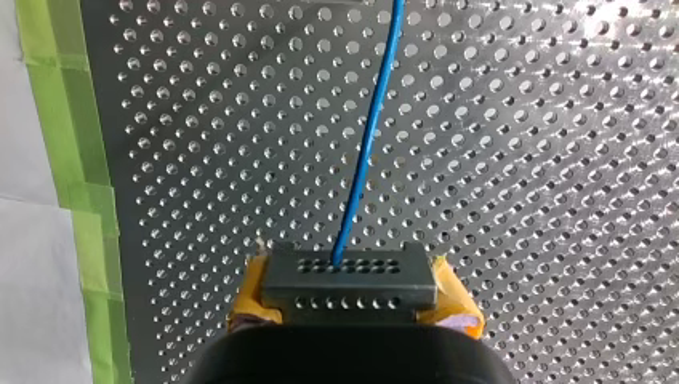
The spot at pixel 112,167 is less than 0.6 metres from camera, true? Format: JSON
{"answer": true}
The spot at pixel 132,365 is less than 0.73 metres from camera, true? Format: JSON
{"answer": true}
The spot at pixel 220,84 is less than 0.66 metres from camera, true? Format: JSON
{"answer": true}
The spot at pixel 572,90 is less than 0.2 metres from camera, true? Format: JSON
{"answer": false}
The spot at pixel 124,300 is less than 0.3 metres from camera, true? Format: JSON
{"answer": false}
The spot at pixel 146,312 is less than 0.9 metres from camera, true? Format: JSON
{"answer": true}
